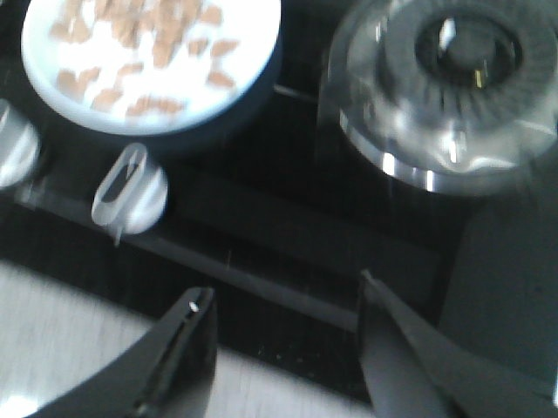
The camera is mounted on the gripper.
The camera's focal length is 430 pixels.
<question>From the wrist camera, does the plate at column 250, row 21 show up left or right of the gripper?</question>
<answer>Pretty sure it's left.</answer>
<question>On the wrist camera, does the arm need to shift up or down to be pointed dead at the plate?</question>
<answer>Move the hand up.</answer>
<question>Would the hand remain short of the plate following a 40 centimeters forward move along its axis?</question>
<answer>no</answer>
